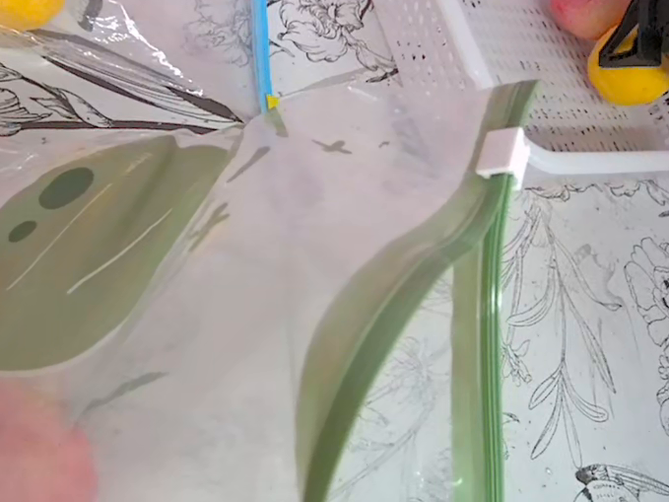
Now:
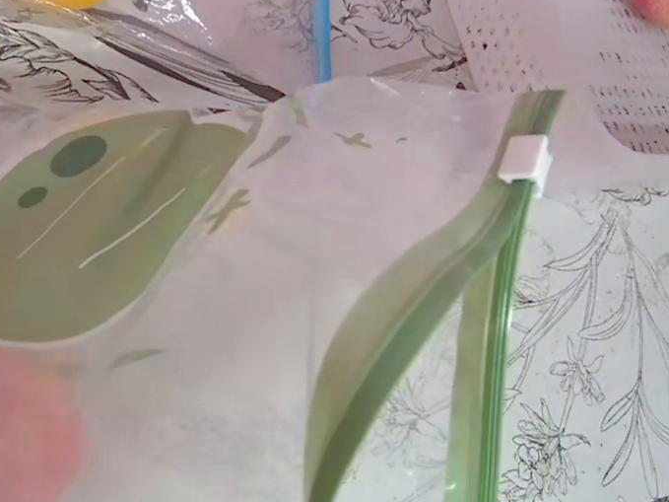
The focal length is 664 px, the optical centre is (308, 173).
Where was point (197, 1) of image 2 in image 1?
[140, 20]
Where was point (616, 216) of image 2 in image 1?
[538, 212]
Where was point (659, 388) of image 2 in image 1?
[581, 367]
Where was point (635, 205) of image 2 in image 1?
[555, 201]
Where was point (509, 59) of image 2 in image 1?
[438, 69]
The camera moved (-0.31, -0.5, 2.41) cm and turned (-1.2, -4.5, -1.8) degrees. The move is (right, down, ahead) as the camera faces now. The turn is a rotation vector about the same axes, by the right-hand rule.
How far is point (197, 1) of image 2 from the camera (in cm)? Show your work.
In image 1: (140, 20)
Lens distortion: small, but non-square pixels can throw off triangulation
Depth ≈ 41.5 cm
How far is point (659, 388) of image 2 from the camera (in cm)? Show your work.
In image 1: (581, 367)
Lens distortion: small, but non-square pixels can throw off triangulation
Depth ≈ 43.0 cm
